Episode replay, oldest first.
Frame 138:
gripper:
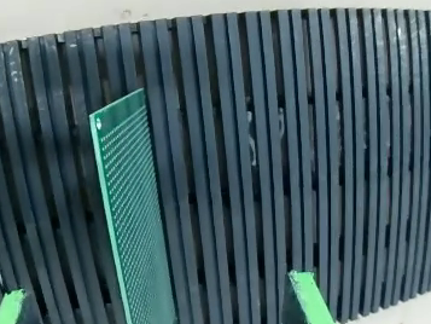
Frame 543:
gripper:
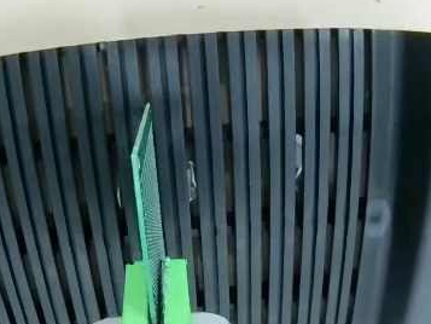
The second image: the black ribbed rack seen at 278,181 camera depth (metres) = 0.19
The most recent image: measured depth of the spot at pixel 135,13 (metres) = 0.18
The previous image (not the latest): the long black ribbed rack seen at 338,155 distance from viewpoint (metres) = 0.22
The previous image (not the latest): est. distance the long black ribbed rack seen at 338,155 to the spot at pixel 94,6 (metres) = 0.14
